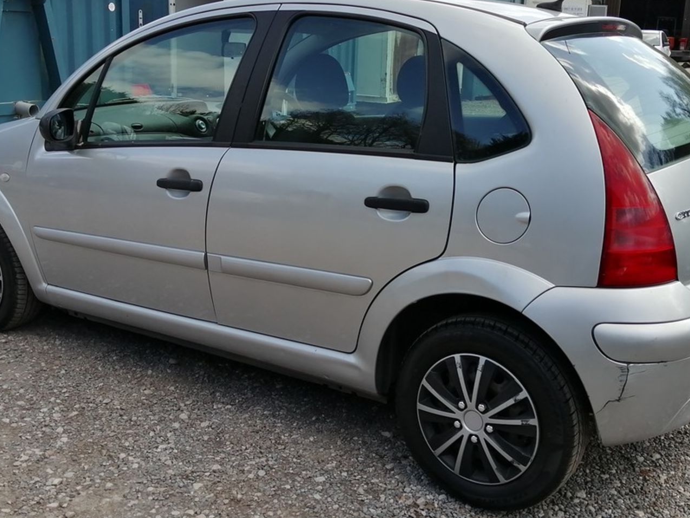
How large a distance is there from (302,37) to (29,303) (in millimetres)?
2073

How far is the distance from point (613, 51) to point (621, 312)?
3.60 ft

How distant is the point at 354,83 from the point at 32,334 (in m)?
2.30

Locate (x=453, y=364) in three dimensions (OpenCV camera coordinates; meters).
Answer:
(0.37, 0.36, 2.89)

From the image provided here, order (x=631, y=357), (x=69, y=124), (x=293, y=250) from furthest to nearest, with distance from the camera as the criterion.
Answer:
(x=69, y=124) > (x=293, y=250) > (x=631, y=357)

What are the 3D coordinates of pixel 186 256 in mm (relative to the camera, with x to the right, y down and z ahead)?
(-658, -14, 3512)

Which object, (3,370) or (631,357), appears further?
(3,370)

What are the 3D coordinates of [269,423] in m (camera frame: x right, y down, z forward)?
(-0.31, 0.68, 3.55)

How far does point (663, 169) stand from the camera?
2690 millimetres

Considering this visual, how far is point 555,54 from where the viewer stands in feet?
9.25

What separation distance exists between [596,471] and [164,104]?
7.71 feet

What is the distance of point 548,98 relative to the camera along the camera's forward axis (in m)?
2.71

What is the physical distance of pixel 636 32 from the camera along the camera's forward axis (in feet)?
11.4

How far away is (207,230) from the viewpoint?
3419 mm

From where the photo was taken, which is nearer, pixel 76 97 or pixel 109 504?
pixel 109 504

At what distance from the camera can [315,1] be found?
3.35 meters

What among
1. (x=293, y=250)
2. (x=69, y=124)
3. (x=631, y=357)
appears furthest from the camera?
(x=69, y=124)

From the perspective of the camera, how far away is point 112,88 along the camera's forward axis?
152 inches

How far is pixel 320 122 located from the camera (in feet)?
10.6

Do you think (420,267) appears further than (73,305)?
No

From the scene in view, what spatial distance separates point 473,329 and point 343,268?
0.54 m

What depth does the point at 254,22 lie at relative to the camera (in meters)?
3.45

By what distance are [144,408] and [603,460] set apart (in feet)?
6.26
